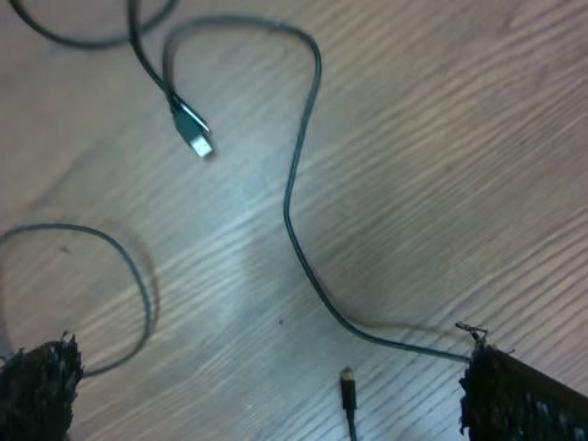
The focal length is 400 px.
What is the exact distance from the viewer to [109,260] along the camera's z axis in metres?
0.334

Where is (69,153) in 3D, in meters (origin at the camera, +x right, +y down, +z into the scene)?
(-0.195, -0.058, 0.333)

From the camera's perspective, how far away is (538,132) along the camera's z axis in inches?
13.29

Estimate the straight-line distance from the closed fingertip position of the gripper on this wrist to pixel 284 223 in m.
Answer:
0.243

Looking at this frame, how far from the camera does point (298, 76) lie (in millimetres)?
335

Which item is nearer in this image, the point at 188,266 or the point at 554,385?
the point at 554,385

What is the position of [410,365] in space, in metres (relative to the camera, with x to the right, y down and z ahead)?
(0.098, 0.122, 0.337)

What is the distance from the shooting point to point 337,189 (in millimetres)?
336

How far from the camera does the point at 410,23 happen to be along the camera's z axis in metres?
0.336

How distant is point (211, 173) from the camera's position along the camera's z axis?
335 mm

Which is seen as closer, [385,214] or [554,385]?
[554,385]

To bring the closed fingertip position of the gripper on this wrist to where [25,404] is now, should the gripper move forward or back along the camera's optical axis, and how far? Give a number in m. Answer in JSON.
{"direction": "back", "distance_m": 0.022}

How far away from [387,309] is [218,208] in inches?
6.51

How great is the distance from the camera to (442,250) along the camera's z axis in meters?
0.337

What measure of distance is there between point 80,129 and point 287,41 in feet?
0.634

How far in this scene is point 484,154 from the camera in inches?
13.27

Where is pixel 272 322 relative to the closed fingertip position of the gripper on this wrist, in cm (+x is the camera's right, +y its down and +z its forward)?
(-1.4, 5.2, 24.1)

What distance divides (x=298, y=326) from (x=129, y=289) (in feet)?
0.485

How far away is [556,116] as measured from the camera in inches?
13.30

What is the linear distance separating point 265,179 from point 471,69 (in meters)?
0.195

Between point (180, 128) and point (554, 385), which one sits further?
point (180, 128)

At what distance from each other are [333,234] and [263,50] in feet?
0.546

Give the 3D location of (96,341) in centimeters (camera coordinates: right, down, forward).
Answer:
(-17.1, 10.4, 33.4)

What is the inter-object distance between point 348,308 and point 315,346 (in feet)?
0.140

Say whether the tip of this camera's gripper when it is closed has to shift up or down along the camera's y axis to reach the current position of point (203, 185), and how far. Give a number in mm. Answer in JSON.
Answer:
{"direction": "up", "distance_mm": 64}
